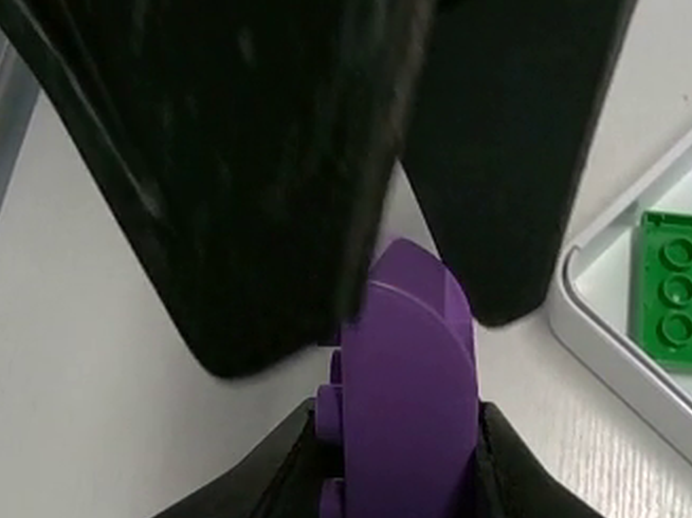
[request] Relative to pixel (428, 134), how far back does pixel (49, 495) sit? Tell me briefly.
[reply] I'd say 17.8 centimetres.
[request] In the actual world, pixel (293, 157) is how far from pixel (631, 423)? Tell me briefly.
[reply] Best guess: 28.1 centimetres.
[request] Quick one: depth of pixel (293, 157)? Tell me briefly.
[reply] It's about 6.5 centimetres away.
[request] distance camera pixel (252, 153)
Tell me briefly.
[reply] Depth: 6.6 centimetres.
